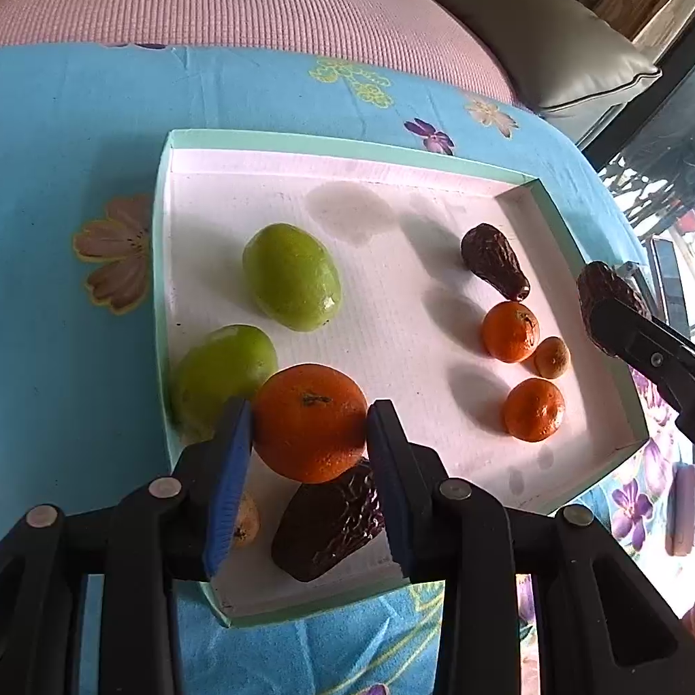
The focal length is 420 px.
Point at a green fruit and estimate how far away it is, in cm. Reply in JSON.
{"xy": [220, 372], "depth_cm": 14.4}
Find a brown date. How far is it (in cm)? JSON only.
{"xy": [332, 525], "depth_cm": 13.6}
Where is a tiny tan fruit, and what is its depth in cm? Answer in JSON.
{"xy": [551, 358], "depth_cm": 22.6}
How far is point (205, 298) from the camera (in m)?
0.194
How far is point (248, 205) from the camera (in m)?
0.228
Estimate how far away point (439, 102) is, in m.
0.365
